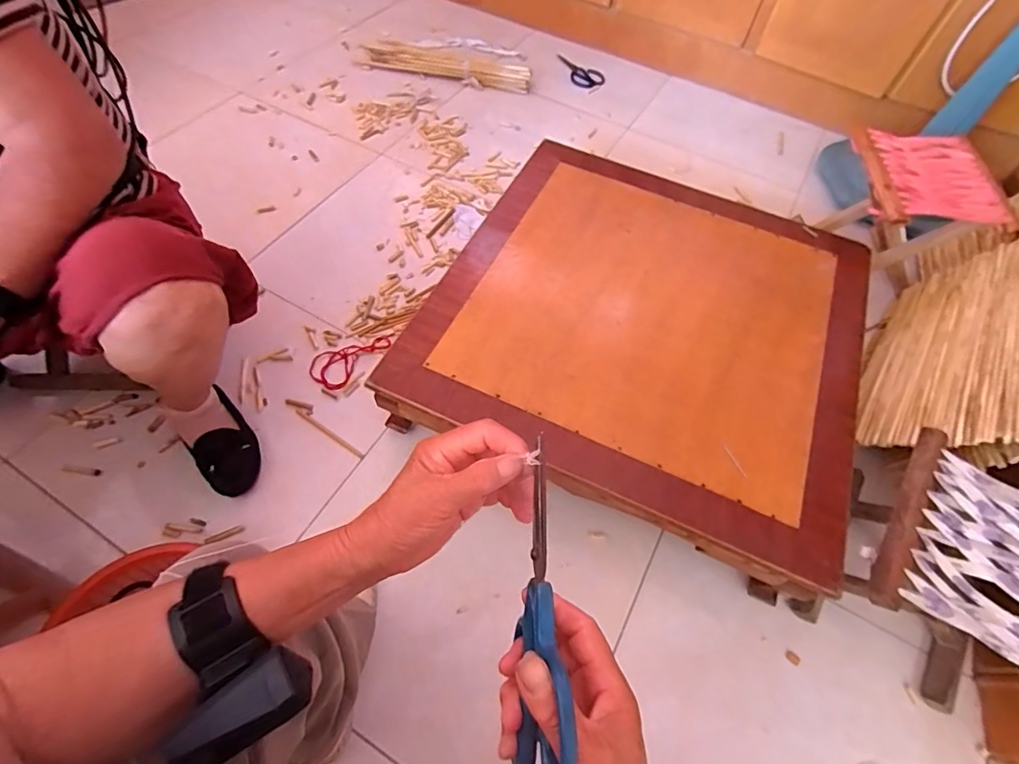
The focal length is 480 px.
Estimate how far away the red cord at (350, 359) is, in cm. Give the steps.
Edges: (309, 367), (392, 344)
Physical size ≈ 16.7 cm
Apparent size = √((392 − 309)² + (367 − 344)²) = 86 px
Distance = focal length × physical size / apparent size = 480 × 16.7 / 86 = 93.2 cm
